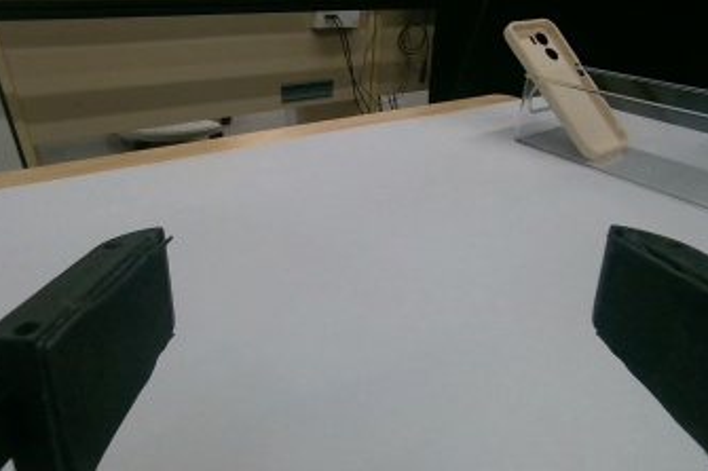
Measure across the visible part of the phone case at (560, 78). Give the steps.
Actual span ≈ 17.7 cm
Edge pixels: (521, 21), (613, 156)
Span in pixels = √((613 - 521)² + (156 - 21)²) = 163 px
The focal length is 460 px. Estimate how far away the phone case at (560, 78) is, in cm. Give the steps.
Depth = focal length · actual span / span in pixels = 460 · 17.7 / 163 = 50.0 cm
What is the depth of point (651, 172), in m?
0.41
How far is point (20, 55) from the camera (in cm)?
119.1
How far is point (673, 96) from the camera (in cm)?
42.8
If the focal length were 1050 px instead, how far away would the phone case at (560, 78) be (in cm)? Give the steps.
Depth = focal length · actual span / span in pixels = 1050 · 17.7 / 163 = 114.0 cm
